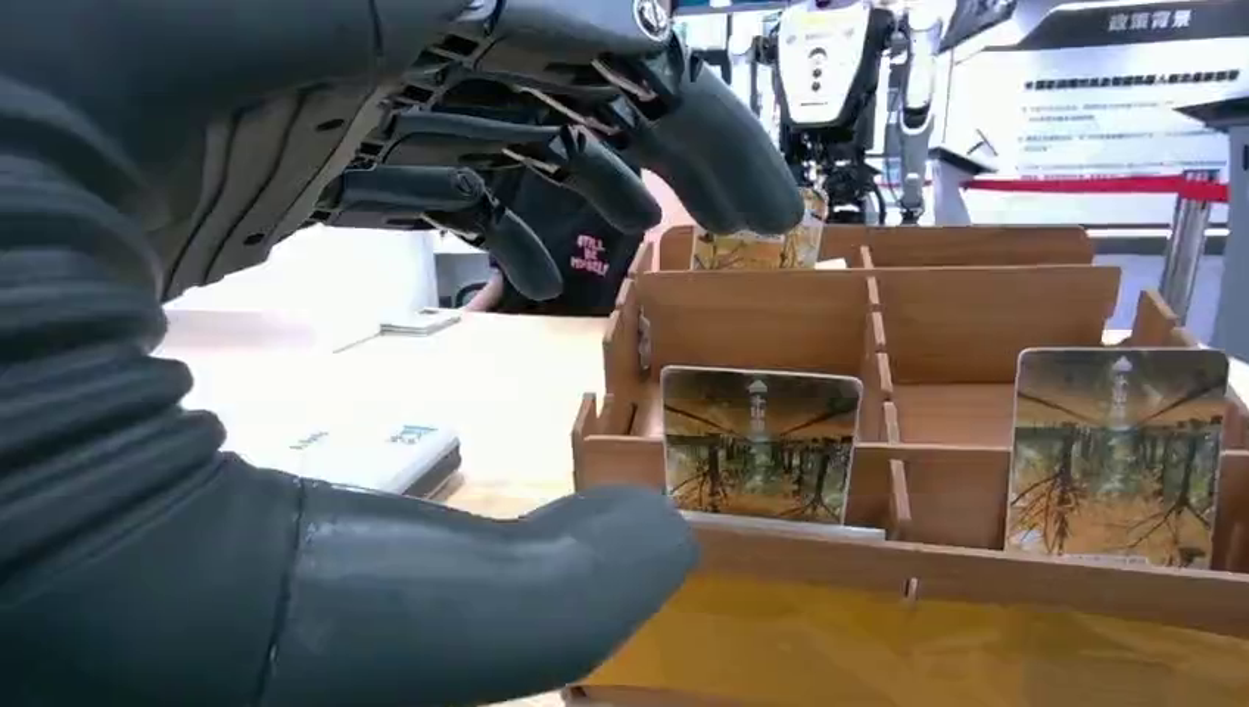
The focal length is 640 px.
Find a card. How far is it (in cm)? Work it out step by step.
Position in the image: (1121, 408)
Endpoints: (1013, 444), (1217, 460)
Apparent size = √((1217 - 1013)² + (460 - 444)²) = 205 px
True size ≈ 5.6 cm
Depth = focal length × true size / apparent size = 640 × 5.6 / 205 = 17.5 cm
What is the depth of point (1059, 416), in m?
0.185
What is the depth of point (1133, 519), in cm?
19.1
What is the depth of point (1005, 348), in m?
0.279
